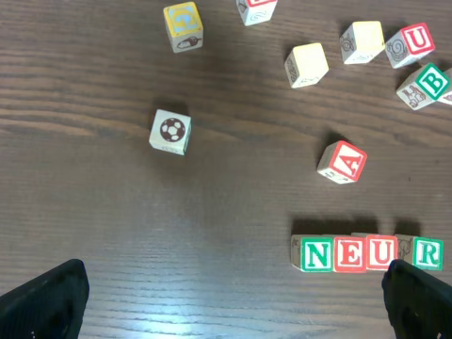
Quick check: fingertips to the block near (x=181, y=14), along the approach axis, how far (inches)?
9.5 in.
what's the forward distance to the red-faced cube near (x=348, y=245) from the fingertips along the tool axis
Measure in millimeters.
143 mm.
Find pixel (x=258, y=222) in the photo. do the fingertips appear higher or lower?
Lower.
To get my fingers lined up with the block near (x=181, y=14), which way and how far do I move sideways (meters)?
0.047 m left.
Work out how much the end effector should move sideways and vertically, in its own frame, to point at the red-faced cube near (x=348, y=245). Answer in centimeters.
10.3 cm right and 10.7 cm down.
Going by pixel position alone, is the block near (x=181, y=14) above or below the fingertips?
Above.
